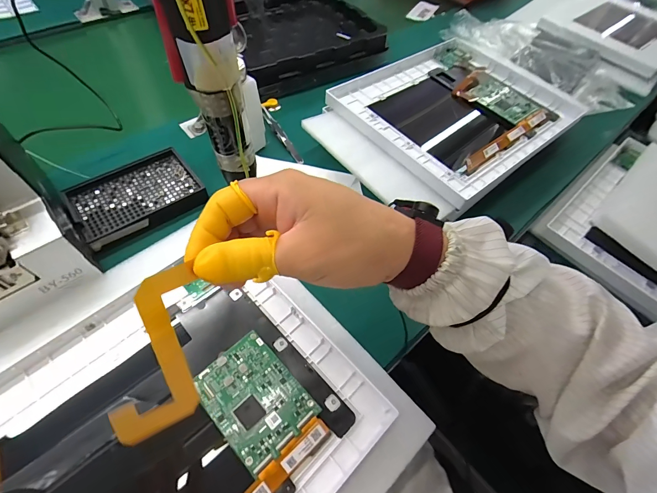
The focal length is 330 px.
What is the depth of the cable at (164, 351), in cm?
17.5
